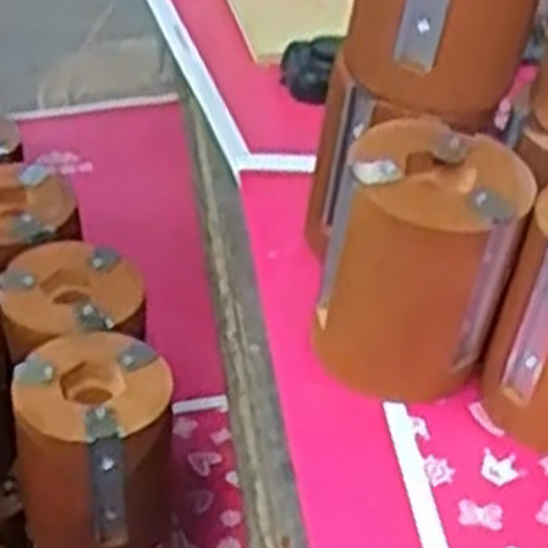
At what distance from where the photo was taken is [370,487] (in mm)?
507

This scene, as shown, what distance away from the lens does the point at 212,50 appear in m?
0.81

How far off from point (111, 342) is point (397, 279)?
0.592 ft

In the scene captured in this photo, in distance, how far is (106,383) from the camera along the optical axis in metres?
0.61

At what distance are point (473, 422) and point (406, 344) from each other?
0.158 ft

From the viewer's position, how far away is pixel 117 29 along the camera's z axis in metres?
2.22

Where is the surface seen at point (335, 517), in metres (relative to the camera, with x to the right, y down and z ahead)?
(0.025, 0.100, 0.493)

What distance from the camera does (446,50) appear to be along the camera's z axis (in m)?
0.54

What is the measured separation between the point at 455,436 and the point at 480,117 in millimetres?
148

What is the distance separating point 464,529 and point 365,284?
0.11 metres

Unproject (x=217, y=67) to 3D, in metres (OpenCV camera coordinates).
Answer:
(-0.037, -0.132, 0.797)

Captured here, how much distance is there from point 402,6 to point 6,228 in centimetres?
28.5

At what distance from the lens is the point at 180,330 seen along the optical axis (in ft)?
3.22

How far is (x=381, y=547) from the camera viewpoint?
1.576ft

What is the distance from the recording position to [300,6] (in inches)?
32.96

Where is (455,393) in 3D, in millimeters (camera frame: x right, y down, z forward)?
(83, 55, 557)

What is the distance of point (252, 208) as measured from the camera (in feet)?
2.18
